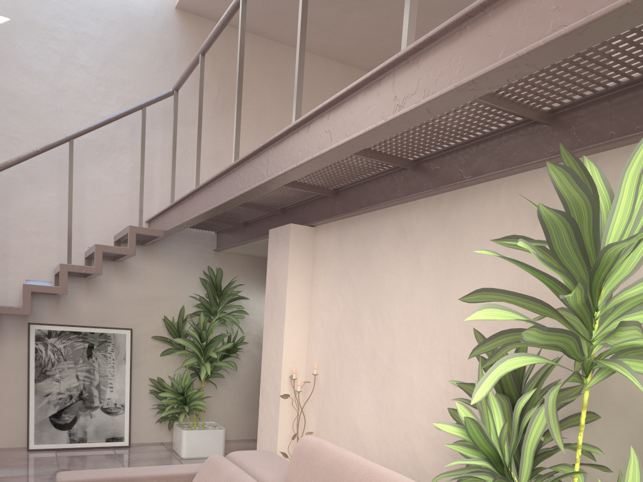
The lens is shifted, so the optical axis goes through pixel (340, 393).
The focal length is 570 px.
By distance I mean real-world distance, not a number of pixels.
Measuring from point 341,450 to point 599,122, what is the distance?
1462mm

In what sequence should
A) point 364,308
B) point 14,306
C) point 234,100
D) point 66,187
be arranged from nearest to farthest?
point 364,308 < point 14,306 < point 66,187 < point 234,100

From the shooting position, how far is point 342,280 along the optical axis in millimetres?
3638

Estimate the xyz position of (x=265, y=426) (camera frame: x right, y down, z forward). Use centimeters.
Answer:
(-57, 25, 428)

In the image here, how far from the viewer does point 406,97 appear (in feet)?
6.00

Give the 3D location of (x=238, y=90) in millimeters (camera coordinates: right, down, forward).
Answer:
(-592, -1751, 3287)

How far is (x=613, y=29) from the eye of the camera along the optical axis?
1223 mm

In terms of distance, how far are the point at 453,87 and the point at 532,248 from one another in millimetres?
620

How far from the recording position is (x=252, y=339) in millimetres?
6312

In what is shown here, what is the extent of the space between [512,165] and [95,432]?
15.0 feet

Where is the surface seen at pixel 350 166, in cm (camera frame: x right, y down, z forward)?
(5, -124, 312)

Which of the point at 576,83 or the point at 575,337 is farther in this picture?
the point at 576,83

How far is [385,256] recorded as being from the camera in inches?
126

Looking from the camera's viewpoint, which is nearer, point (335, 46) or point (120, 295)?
point (120, 295)

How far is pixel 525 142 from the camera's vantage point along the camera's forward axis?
2.29 metres

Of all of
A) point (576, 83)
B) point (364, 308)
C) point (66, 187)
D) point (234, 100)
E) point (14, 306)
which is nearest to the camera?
point (576, 83)

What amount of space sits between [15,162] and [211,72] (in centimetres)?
237

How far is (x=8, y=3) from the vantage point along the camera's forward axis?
484 cm

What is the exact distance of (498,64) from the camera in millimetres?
1431

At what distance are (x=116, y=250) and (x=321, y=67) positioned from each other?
331cm

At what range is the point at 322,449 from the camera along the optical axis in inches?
75.9

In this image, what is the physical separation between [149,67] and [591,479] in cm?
554
